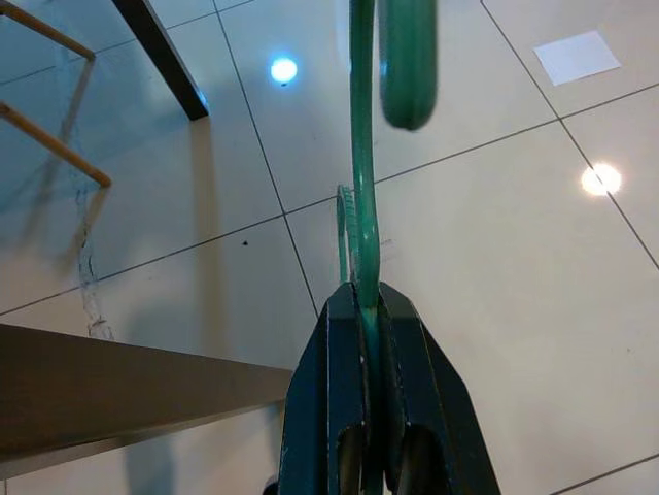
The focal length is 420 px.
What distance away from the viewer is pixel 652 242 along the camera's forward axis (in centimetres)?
71.7

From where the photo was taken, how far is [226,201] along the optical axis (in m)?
0.822

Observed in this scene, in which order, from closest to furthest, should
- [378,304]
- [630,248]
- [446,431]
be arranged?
[446,431] → [378,304] → [630,248]

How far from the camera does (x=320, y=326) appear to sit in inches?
3.33

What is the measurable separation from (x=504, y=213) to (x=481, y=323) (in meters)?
0.211

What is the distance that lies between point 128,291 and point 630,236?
0.923 meters

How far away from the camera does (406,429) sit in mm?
65

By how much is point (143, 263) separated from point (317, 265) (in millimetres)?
348

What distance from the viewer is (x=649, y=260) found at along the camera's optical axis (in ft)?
2.308

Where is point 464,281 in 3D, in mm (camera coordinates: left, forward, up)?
(-230, 707, -58)

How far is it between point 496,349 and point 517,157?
0.371m

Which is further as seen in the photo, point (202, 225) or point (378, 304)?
point (202, 225)

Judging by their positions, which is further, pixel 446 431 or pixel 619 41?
pixel 619 41

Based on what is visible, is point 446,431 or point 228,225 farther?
point 228,225

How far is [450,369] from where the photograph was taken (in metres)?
0.076

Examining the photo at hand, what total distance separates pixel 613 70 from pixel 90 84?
113.7cm

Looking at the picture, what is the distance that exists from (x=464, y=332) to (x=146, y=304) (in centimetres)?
57.9

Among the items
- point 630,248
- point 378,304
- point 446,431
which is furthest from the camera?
point 630,248

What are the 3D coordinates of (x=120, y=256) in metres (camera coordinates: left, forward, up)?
(0.413, 0.827, -0.019)

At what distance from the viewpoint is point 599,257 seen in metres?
0.711

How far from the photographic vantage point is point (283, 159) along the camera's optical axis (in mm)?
830

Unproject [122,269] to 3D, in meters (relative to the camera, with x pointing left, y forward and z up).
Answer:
(0.406, 0.817, -0.045)

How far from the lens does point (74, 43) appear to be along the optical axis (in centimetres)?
96.7
